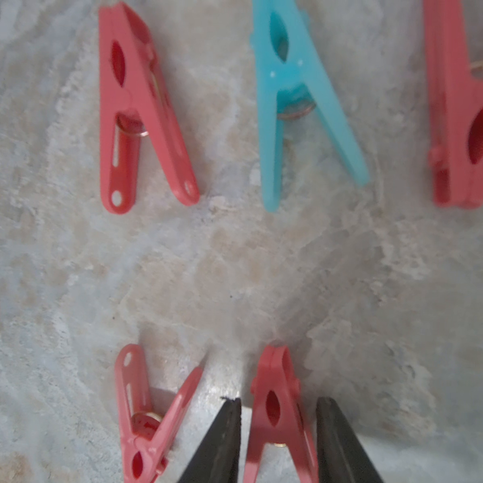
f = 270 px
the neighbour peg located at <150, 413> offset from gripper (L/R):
Left by 5.1 cm.
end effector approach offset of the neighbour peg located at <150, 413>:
0.6 cm.
